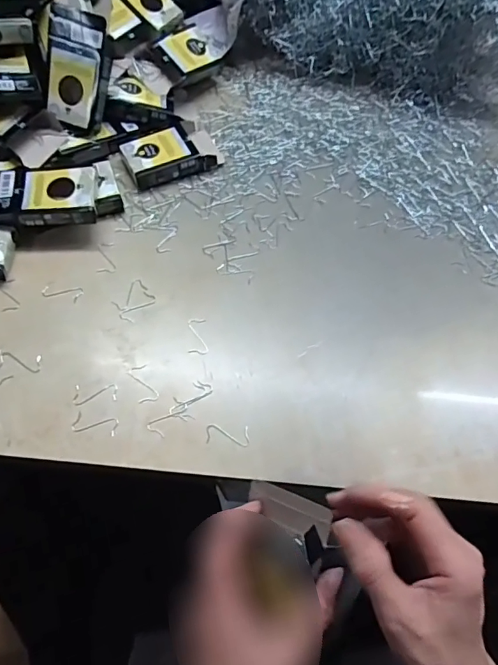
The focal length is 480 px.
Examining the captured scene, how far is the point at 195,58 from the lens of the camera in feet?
1.80

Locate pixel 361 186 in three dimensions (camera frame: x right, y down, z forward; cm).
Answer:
(12.0, -15.6, 51.9)

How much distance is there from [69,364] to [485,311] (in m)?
0.38

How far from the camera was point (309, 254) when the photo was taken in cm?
47.1

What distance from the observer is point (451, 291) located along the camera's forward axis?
46.0 centimetres

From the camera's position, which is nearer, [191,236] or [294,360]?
[294,360]

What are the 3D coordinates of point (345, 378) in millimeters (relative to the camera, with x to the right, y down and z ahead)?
(83, 39, 409)

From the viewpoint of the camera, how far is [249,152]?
537 mm

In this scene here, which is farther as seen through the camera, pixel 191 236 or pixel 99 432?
pixel 191 236

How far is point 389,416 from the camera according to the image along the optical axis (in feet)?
1.30

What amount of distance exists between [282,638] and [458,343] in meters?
0.29

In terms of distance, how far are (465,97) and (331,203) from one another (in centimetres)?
24.5

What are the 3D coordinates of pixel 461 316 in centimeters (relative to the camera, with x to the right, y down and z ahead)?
(19.8, -1.5, 44.7)

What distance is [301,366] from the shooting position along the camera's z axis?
1.346ft

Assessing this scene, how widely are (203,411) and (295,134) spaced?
13.46 inches

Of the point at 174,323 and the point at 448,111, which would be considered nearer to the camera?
the point at 174,323

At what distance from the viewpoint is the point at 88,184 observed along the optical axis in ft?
1.47

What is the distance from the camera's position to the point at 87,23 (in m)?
0.47

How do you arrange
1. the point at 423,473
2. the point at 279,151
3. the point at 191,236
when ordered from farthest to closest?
the point at 279,151
the point at 191,236
the point at 423,473

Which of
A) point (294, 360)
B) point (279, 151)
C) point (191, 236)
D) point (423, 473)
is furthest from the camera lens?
point (279, 151)

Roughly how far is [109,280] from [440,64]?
45.1 centimetres

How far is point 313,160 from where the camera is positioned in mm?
534

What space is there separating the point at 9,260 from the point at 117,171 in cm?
14.7
